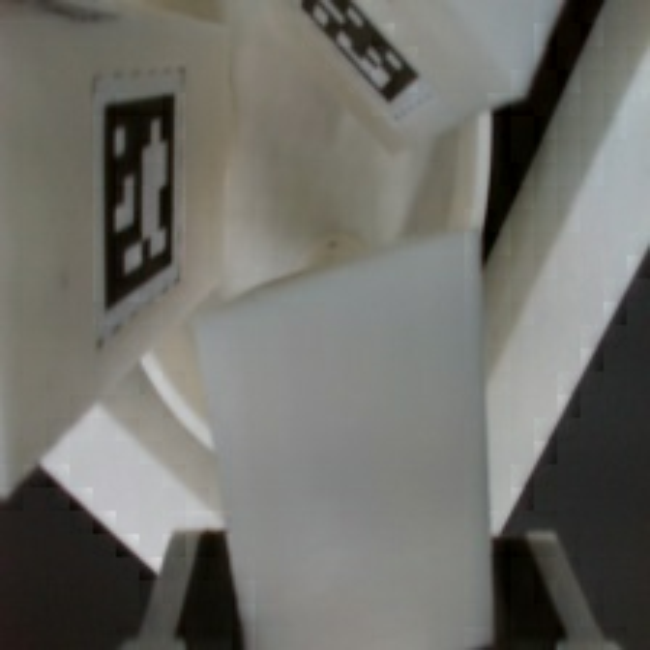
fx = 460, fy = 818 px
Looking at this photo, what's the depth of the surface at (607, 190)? Somewhere near 4.4 inches.
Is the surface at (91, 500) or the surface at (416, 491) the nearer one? The surface at (416, 491) is closest.
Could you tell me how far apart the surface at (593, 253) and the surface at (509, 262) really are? About 0.9 inches, straight-line.
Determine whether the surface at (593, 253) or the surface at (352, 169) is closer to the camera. It's the surface at (593, 253).
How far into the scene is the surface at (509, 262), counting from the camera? Estimated at 5.3 inches.
